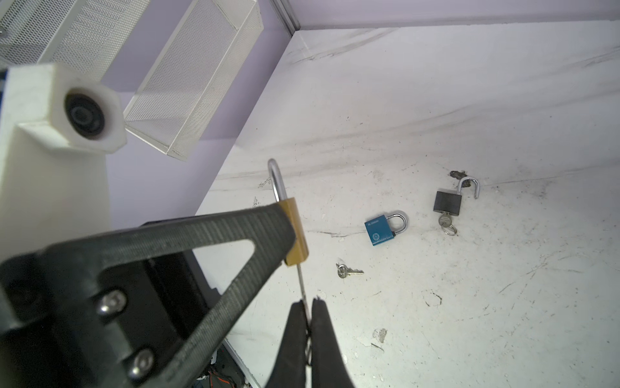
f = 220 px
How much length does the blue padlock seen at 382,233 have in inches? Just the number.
2.5
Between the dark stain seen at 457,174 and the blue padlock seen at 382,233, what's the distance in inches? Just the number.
5.6
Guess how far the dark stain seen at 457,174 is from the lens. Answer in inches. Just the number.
13.1
